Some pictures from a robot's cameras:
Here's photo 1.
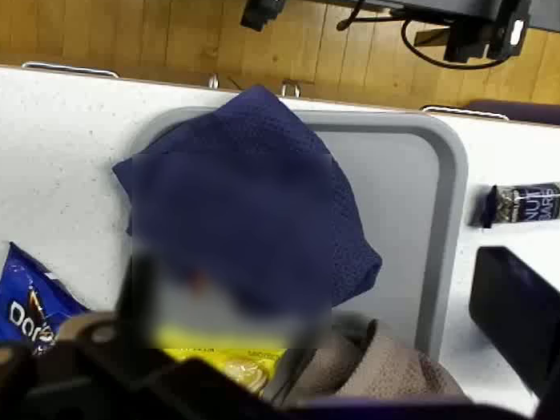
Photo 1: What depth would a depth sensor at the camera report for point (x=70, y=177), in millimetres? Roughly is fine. 510 mm.
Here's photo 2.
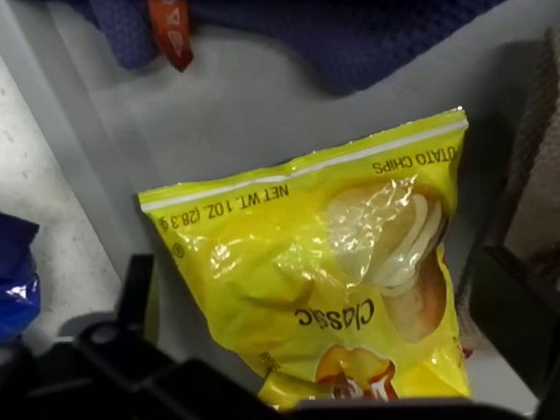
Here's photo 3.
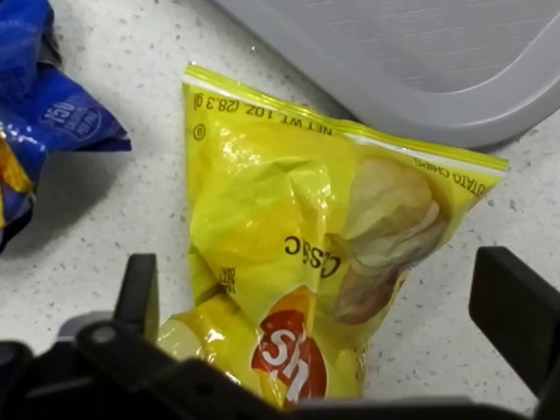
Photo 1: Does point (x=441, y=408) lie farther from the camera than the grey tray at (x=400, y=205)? No.
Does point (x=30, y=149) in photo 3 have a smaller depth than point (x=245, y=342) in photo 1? Yes.
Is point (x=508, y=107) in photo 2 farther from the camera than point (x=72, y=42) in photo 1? No.
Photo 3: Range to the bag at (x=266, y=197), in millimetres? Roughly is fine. 211 mm.
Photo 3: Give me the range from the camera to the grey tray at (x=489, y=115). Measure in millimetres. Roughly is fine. 240 mm.
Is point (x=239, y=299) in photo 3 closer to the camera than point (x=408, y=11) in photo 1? Yes.
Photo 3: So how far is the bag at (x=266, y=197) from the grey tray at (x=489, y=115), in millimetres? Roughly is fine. 96 mm.
